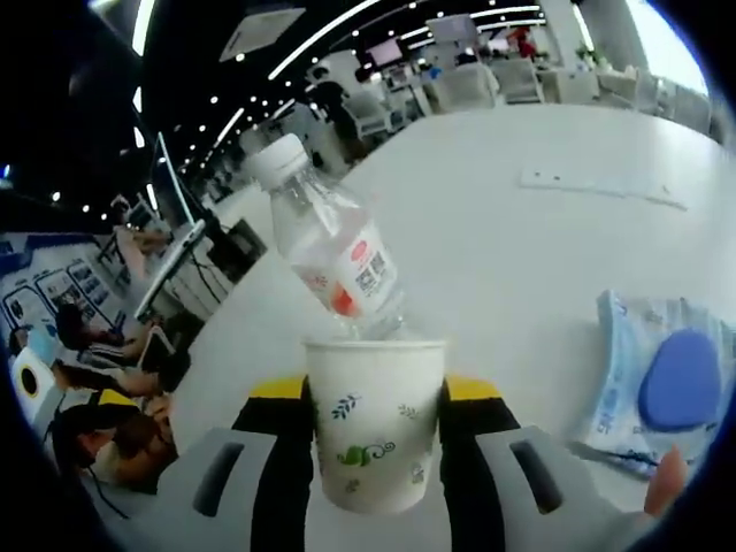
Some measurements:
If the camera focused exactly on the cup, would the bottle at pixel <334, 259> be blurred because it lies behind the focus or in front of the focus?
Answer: behind the focus
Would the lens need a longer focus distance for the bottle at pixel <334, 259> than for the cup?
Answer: yes
